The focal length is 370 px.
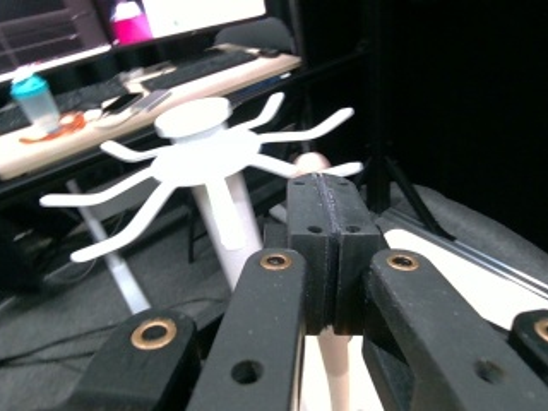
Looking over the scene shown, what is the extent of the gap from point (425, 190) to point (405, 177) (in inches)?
8.04

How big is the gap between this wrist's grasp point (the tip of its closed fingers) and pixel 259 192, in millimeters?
1189

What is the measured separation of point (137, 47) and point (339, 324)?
1636 mm

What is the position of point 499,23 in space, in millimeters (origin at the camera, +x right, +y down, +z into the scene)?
(658, -533, 1046)

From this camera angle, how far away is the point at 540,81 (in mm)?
1034

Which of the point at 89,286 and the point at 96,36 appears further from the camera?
the point at 89,286

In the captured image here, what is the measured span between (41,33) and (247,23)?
856mm

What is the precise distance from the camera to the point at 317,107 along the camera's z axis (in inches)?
53.29

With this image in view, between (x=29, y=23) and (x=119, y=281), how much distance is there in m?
1.008

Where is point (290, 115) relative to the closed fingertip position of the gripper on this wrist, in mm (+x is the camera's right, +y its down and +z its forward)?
(44, -323, 1217)

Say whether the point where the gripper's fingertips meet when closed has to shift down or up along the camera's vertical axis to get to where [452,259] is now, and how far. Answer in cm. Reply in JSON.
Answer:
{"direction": "down", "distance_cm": 9.0}

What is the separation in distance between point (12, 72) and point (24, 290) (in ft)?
2.843

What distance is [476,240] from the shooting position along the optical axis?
143.2 centimetres

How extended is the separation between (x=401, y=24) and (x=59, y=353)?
173.6 centimetres

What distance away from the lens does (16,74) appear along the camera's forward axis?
4.200ft

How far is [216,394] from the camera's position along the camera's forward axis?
1.88 inches

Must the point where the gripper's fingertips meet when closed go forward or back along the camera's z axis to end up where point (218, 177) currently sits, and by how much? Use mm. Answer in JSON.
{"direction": "forward", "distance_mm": 18}

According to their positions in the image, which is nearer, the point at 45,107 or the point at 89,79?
the point at 45,107

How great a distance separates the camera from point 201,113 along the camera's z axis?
13.6 cm

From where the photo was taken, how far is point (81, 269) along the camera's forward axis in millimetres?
1783

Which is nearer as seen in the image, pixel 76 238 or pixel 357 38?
pixel 357 38

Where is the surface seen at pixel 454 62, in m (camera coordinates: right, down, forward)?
(0.608, -0.481, 1.216)

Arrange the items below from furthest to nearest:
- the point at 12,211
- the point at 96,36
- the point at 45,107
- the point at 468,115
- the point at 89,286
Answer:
the point at 12,211 → the point at 89,286 → the point at 96,36 → the point at 468,115 → the point at 45,107

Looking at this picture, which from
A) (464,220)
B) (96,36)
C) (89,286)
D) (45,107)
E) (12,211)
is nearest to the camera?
(45,107)

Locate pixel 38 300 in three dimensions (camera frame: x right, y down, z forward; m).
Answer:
(-1.024, 0.415, 1.661)

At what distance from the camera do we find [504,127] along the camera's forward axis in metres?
1.192

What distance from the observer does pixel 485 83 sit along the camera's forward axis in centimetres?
116.8
